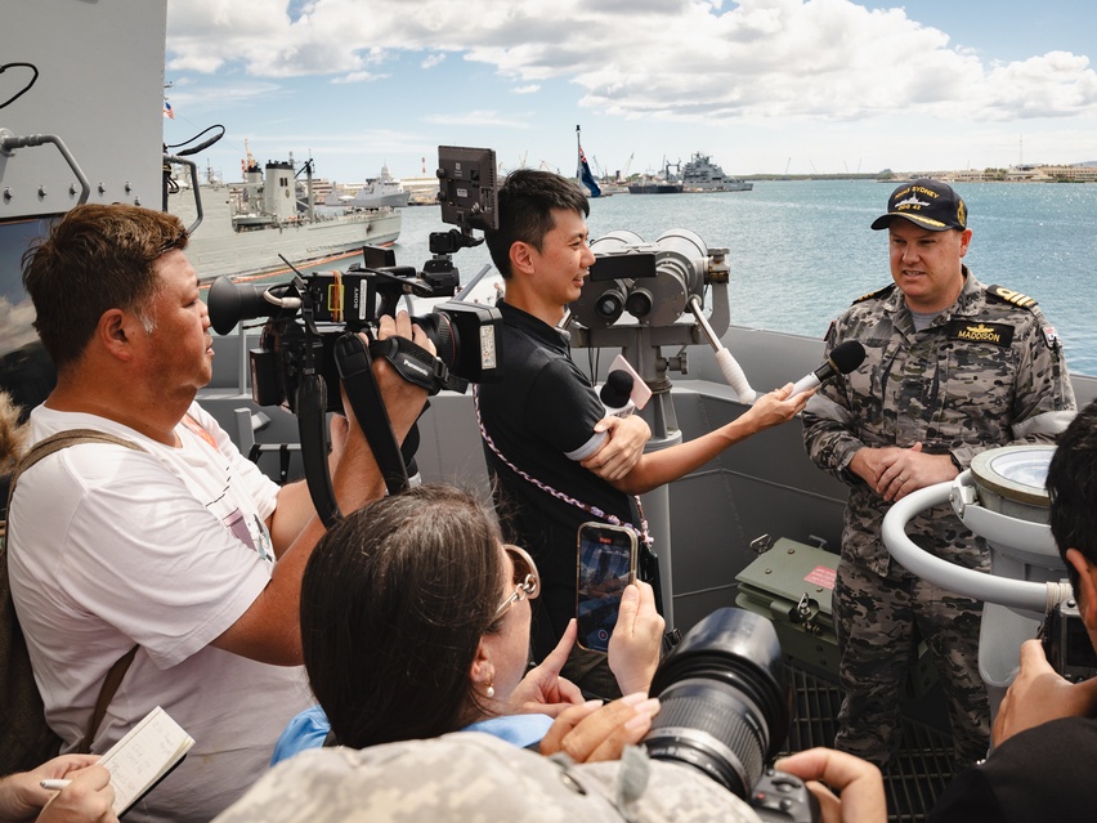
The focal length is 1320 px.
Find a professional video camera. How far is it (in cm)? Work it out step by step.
Location: (354, 309)
Endpoints: (292, 410), (496, 188)
Size in the image = √((496 − 292)² + (410 − 188)²) = 301 px
Physical size ≈ 38.3 cm
Depth = focal length × physical size / size in the image = 1320 × 38.3 / 301 = 168.0 cm
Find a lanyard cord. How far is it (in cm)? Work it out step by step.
Location: (558, 492)
Endpoints: (474, 414), (650, 541)
Size in the image = √((650 − 474)² + (541 − 414)²) = 217 px
Physical size ≈ 36.8 cm
Depth = focal length × physical size / size in the image = 1320 × 36.8 / 217 = 223.9 cm
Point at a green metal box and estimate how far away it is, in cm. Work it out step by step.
Location: (796, 603)
Endpoints: (773, 545), (832, 683)
Size in the image = √((832 − 773)² + (683 − 545)²) = 150 px
Physical size ≈ 32.8 cm
Depth = focal length × physical size / size in the image = 1320 × 32.8 / 150 = 288.6 cm
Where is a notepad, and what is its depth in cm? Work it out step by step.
Location: (144, 757)
Endpoints: (112, 809), (174, 720)
Size in the image = √((174 − 112)² + (809 − 720)²) = 108 px
Physical size ≈ 11.8 cm
Depth = focal length × physical size / size in the image = 1320 × 11.8 / 108 = 144.2 cm
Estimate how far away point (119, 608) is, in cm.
150.0
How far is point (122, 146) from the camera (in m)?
3.030
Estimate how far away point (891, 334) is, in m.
2.413
